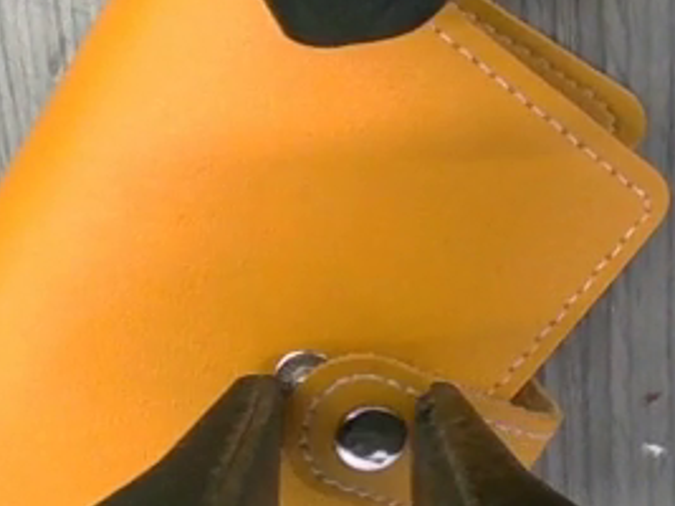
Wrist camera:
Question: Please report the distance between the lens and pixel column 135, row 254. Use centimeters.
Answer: 14.4 cm

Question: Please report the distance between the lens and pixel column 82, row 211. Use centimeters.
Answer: 14.3 cm

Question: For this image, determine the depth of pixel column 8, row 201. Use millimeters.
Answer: 148 mm

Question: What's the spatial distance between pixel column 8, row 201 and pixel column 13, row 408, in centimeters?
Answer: 2.8 cm

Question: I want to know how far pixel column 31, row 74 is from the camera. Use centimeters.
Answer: 16.0 cm

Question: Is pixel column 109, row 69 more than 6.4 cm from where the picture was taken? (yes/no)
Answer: Yes

